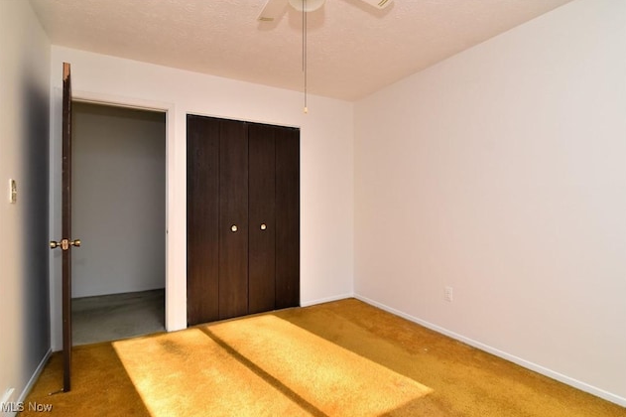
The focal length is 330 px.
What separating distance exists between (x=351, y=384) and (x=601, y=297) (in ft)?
5.41

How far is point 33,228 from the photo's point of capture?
2.23 meters

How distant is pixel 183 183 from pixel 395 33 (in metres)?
2.25

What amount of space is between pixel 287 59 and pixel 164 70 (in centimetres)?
117

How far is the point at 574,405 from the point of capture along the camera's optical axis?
1.94m

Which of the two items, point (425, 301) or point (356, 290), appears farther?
point (356, 290)

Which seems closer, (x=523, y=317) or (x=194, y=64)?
(x=523, y=317)

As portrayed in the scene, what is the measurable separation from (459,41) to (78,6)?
275 centimetres

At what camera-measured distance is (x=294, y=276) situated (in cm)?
381

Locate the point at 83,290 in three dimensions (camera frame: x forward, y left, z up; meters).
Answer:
(4.28, 2.96, -1.06)

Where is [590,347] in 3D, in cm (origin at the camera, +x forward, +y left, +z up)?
(207, -175, -87)

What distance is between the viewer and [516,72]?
8.01 feet

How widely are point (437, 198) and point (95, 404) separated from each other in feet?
9.74

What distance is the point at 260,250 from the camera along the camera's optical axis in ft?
11.8

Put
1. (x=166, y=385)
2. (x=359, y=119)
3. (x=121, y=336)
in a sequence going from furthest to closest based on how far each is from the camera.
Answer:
(x=359, y=119) > (x=121, y=336) > (x=166, y=385)

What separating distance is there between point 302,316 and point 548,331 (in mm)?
2146

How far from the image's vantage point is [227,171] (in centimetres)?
339

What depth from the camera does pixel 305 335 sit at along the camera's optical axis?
2976mm

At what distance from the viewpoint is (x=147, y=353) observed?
2611 millimetres

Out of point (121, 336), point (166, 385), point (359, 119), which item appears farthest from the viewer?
point (359, 119)

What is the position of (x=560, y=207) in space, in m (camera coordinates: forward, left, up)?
(2.21, -1.66, 0.01)

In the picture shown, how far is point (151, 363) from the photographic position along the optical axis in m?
2.44

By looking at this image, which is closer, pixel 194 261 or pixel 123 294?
pixel 194 261
